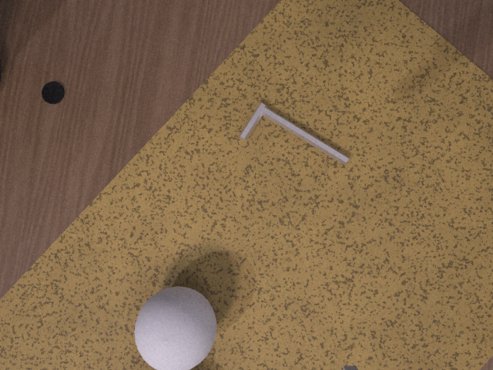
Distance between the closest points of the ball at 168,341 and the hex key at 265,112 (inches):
4.7
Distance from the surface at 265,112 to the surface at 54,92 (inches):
7.0
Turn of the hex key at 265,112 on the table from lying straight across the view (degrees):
32
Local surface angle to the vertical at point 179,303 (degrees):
36
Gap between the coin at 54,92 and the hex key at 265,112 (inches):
6.0
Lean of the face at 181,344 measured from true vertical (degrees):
68
